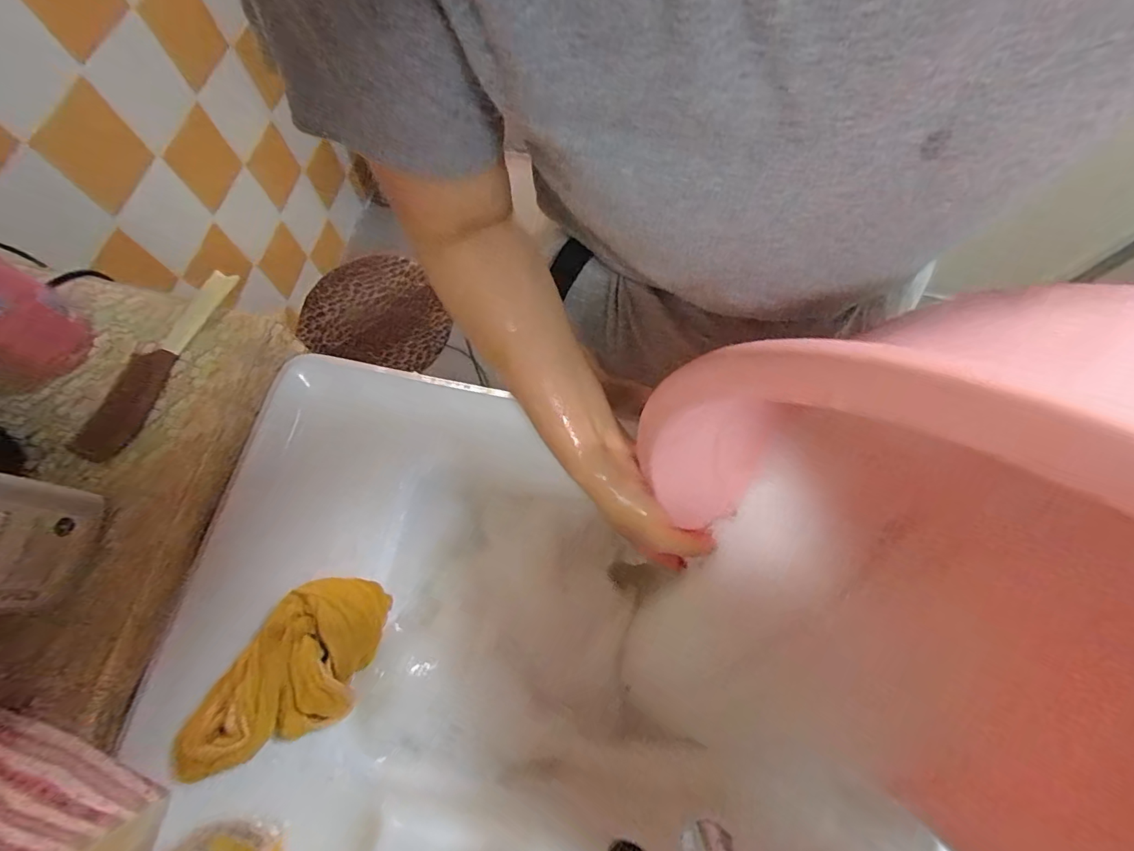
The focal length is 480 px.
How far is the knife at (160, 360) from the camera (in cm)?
44.0
